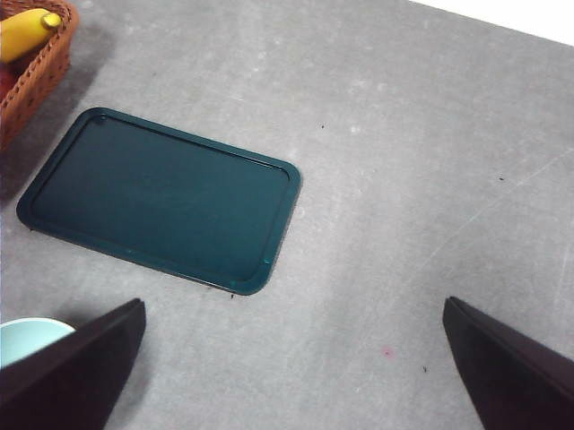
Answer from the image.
What lateral and vertical jog brings the TCP onto the line toward the teal bowl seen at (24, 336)? Report lengths in inches. No need to be exact. Positive means right and up. (-9, -6)
How far must the end effector move forward until its tips are level with the dark tray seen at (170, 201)? Report lengths in inches. No need to be exact. 12
How far is the teal bowl from me, looking through this camera? Report lengths in inches. No need to be exact. 13
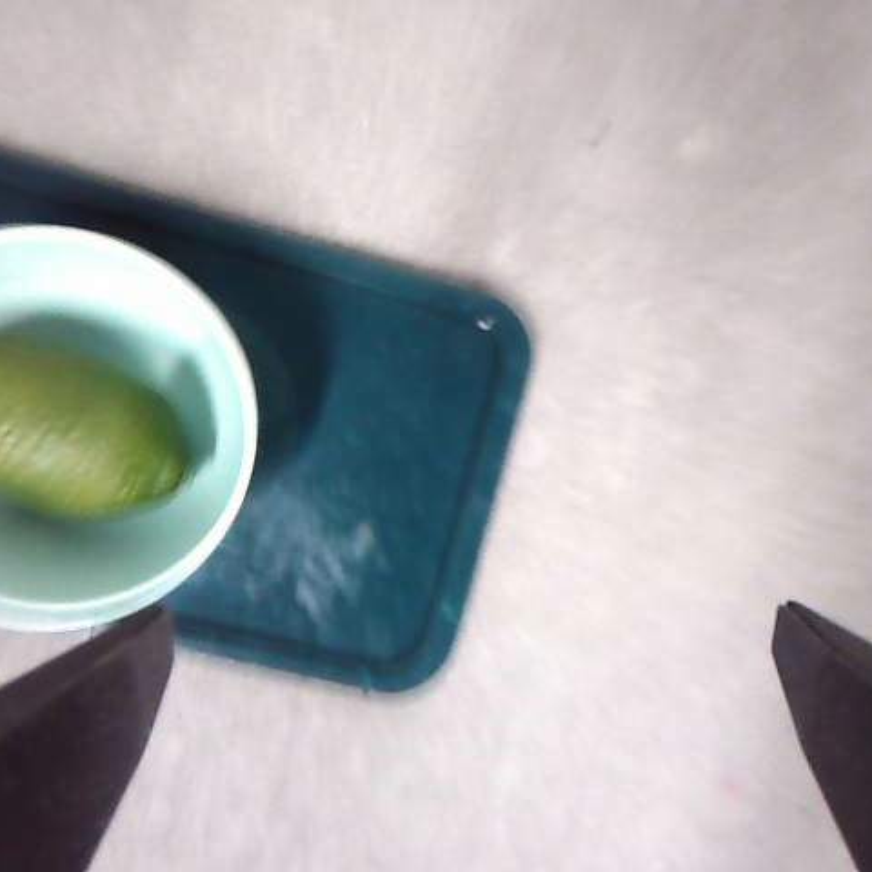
How far must the end effector move forward until its tips are level with the teal bowl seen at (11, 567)? Report lengths in inches. No need to be exact. 5
How far is the dark tray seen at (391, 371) from me, looking through this camera? Report lengths in inches. No need to be exact. 12
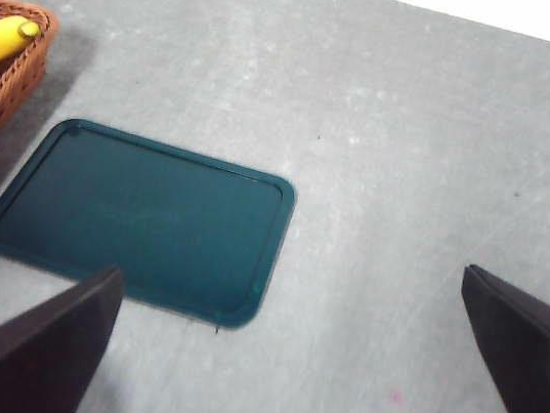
How far must the end effector move forward until its tips are level with the basket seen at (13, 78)? Report lengths in inches. No need to be exact. 14
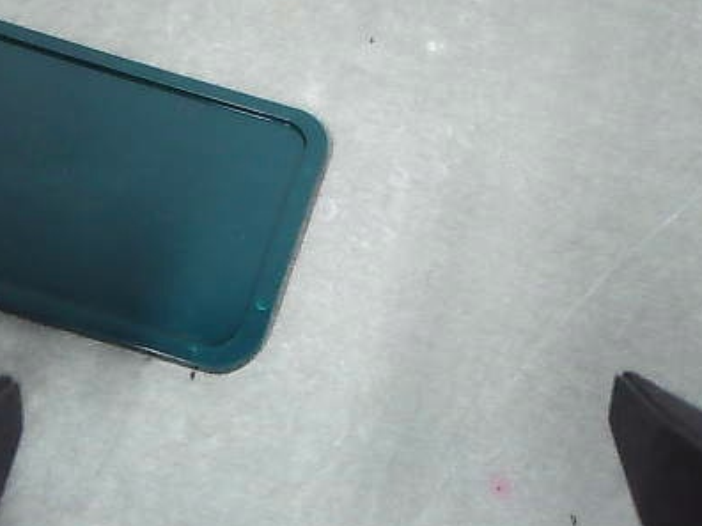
How far must the end effector move forward until its tips are level with the dark tray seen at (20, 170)? Report lengths in inches. No need to be exact. 12
